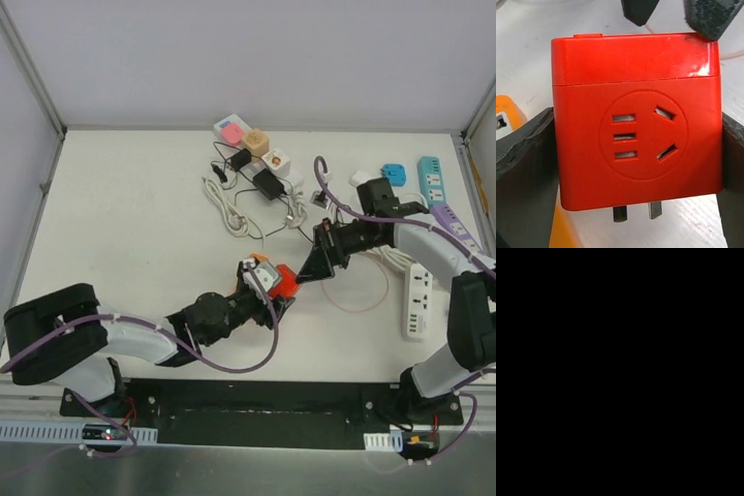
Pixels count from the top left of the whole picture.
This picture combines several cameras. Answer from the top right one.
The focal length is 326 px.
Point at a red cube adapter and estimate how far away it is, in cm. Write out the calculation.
Pixel: (636, 119)
Edge pixels: (634, 35), (640, 202)
Size in the image = √((640 - 634)² + (202 - 35)²) = 167 px
Actual size ≈ 5.9 cm
Distance from the camera = focal length × actual size / size in the image = 326 × 5.9 / 167 = 11.5 cm
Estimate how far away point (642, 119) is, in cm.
11.3
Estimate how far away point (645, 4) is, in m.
0.20
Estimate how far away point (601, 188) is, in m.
0.11
